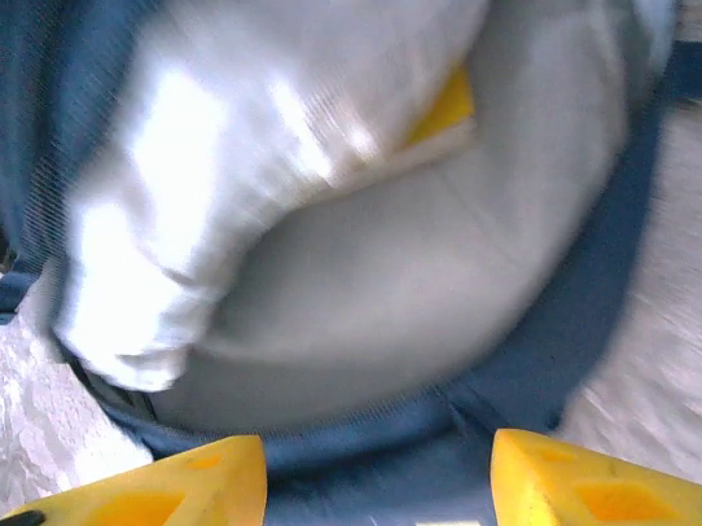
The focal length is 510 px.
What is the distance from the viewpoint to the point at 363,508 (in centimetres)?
22.8

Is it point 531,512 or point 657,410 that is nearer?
point 531,512

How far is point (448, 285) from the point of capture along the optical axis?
8.73 inches

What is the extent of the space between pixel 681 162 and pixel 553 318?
8.3 cm

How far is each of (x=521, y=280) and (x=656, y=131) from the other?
0.279 ft

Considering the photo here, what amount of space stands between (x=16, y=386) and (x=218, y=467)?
0.383 meters

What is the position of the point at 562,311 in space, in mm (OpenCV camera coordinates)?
(90, 21, 210)

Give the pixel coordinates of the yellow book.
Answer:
(443, 108)

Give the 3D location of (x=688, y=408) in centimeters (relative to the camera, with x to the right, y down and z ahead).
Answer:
(12.8, 5.5, 18.4)

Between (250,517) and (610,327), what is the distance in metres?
0.170

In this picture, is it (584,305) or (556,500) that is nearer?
(556,500)

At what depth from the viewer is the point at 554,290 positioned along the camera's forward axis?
21.2 cm

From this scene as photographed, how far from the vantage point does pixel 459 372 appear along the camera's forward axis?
8.81 inches

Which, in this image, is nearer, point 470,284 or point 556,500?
point 556,500

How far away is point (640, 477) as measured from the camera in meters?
0.069

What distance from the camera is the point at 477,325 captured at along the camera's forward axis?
0.720 ft

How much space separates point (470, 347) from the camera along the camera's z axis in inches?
8.70

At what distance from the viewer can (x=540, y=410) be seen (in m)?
0.208
